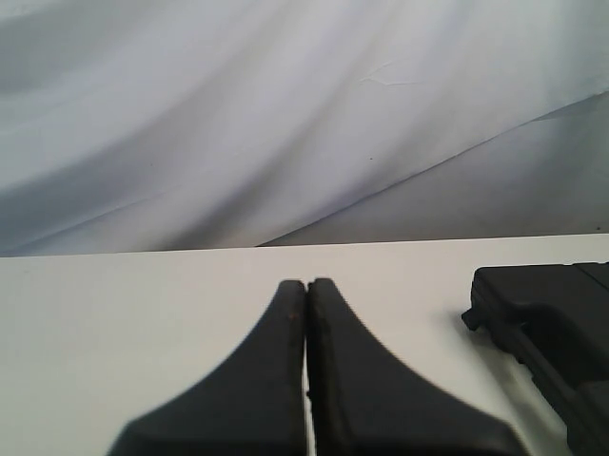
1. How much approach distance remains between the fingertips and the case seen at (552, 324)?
That'd be 27.0 cm.
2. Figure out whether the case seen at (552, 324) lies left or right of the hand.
The case seen at (552, 324)? right.
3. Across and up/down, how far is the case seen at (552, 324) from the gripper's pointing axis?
Move the gripper 22.8 cm right and 18.3 cm down.
